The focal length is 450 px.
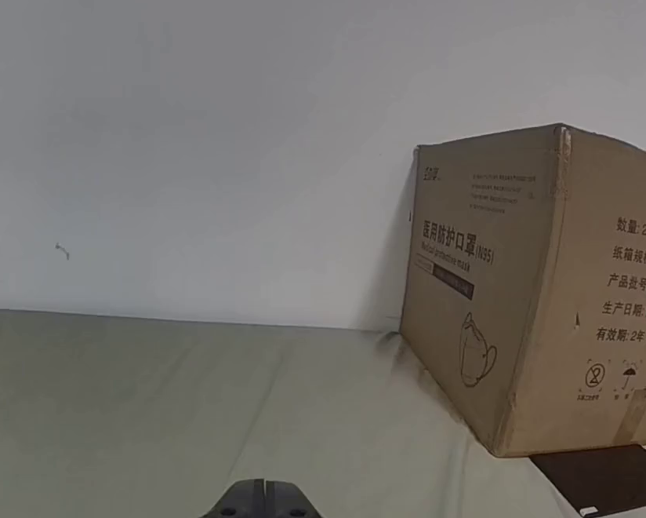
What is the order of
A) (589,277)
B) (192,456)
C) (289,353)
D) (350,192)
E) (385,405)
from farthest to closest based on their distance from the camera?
1. (350,192)
2. (289,353)
3. (385,405)
4. (589,277)
5. (192,456)

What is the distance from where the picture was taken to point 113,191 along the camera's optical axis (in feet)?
3.451

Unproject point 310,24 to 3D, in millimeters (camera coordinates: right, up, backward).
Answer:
(-16, 597, -1049)

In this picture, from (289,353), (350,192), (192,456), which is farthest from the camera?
(350,192)

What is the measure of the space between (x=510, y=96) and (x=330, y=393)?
942 mm

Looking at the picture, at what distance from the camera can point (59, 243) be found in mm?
1050

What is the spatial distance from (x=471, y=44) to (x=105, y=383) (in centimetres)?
120.4

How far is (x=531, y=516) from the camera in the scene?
474 millimetres

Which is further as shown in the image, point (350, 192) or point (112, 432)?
point (350, 192)

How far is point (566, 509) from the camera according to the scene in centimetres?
48.5

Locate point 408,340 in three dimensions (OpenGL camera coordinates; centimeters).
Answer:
(22.3, -20.5, -112.6)

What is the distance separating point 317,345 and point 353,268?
0.837 ft

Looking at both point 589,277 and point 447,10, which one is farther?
point 447,10

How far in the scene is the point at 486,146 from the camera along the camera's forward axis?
76.6cm

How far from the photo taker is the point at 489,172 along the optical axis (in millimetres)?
754

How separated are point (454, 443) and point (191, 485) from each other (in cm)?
40.5

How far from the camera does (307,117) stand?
1092 millimetres

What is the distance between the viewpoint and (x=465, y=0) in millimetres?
1083

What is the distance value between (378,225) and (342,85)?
1.213 feet

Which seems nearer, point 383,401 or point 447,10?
point 383,401

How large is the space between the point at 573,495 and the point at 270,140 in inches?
38.44

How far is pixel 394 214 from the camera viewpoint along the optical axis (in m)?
1.168

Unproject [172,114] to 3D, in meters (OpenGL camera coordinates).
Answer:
(-0.365, 0.369, -1.041)
